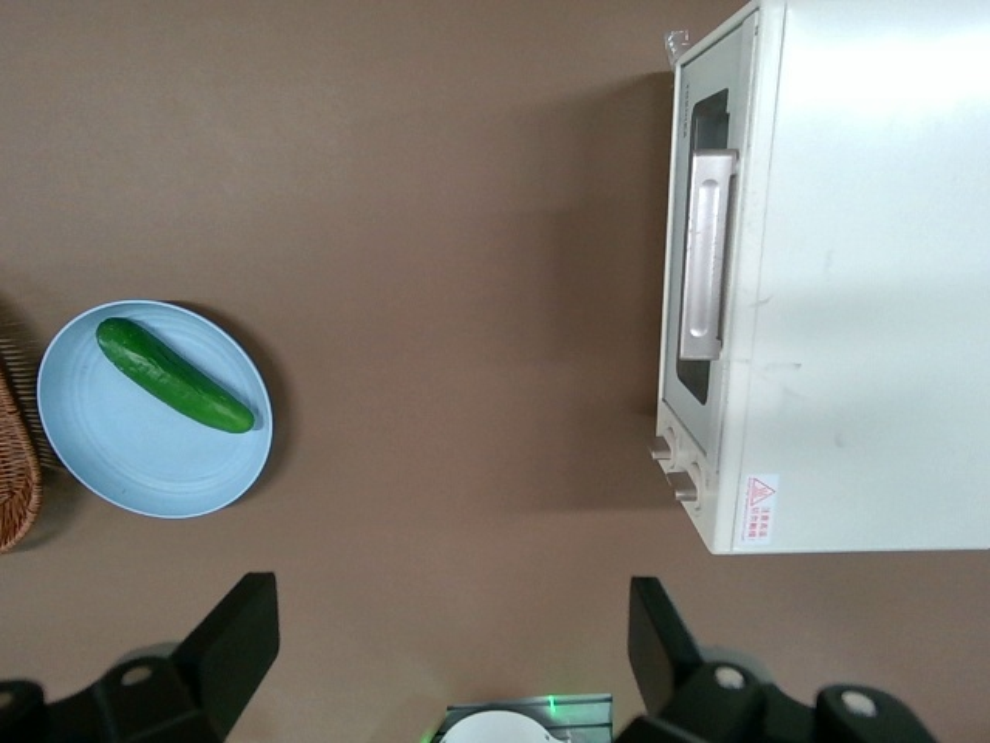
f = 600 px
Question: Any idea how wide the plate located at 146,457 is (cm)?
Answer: 21.7 cm

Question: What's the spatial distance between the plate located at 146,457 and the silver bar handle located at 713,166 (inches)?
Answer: 23.2 in

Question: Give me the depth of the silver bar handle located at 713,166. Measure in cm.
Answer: 36.5 cm

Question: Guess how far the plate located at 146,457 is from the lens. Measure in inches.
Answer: 23.8 in

